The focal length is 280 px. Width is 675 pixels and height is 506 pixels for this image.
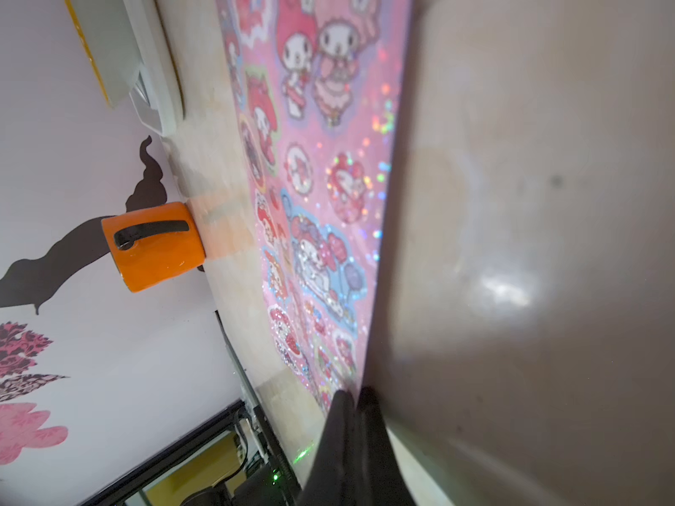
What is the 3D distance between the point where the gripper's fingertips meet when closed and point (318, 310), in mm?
32

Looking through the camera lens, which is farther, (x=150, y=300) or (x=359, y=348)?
(x=150, y=300)

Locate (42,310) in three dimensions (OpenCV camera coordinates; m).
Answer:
(-0.422, 0.077, 0.431)

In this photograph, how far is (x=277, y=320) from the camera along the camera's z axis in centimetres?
16.1

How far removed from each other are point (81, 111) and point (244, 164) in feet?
1.281

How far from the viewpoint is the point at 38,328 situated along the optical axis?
0.438 m

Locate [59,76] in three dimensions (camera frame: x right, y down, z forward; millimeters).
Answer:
(-323, -192, 340)

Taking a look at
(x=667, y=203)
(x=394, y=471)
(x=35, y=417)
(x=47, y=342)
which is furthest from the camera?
(x=35, y=417)

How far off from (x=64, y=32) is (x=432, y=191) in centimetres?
48.3

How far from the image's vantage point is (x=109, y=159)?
399 millimetres

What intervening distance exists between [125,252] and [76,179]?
0.165 metres

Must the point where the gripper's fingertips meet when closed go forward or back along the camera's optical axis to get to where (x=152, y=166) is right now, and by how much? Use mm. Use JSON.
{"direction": "forward", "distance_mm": 334}

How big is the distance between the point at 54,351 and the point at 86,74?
15.03 inches

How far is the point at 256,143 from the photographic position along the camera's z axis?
94 millimetres

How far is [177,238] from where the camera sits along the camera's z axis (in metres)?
0.341

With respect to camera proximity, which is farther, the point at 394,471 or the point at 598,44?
the point at 394,471

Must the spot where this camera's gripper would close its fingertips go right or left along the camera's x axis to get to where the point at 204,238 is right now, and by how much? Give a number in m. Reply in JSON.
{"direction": "left", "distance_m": 0.153}

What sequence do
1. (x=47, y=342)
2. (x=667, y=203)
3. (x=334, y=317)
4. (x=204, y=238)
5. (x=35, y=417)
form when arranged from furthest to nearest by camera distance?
1. (x=35, y=417)
2. (x=47, y=342)
3. (x=204, y=238)
4. (x=334, y=317)
5. (x=667, y=203)

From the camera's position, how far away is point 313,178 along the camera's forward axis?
70 millimetres

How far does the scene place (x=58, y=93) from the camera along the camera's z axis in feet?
1.134

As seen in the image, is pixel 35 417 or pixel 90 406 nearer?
pixel 35 417

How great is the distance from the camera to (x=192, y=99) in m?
0.159

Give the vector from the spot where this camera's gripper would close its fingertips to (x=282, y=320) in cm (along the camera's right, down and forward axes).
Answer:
(-3.5, -1.4, 5.8)

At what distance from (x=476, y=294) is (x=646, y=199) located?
0.94 inches

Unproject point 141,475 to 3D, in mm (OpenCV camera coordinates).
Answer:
(-412, 437, 636)

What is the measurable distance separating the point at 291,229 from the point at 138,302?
0.528m

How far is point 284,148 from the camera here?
0.251 ft
